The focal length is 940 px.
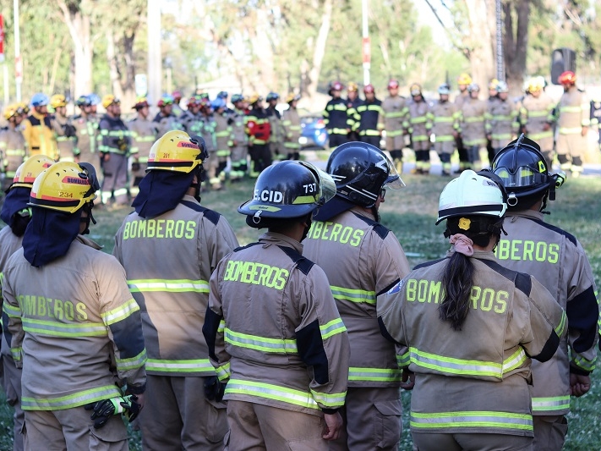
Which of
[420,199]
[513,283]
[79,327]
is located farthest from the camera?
[420,199]

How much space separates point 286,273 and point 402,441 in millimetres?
3165

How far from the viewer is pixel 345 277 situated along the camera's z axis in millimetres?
5192

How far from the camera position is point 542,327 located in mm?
4124

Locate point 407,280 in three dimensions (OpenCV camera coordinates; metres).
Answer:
(0.49, 0.25, 4.29)

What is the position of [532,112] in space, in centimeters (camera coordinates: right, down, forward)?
(508, -248, 2047)

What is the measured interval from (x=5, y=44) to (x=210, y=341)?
57.9 meters

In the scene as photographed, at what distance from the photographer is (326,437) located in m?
4.44

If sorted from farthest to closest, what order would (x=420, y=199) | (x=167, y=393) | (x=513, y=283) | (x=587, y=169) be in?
(x=587, y=169) > (x=420, y=199) > (x=167, y=393) > (x=513, y=283)

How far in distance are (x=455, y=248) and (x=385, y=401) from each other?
1.46 m

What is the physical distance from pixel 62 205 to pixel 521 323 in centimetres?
240

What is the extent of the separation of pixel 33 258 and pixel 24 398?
2.44 feet

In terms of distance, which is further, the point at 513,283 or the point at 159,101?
the point at 159,101

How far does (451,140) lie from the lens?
21.9 m

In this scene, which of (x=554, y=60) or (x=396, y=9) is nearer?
(x=554, y=60)

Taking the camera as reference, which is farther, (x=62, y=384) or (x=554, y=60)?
(x=554, y=60)

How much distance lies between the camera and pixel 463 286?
4045 mm

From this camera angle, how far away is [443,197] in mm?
4248

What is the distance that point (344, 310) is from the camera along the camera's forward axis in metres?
5.26

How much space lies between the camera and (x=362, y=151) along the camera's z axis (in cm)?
539

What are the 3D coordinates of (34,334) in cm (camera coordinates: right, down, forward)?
(-140, 57, 492)

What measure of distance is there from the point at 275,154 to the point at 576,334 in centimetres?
1965

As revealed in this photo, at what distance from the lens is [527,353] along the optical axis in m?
4.19
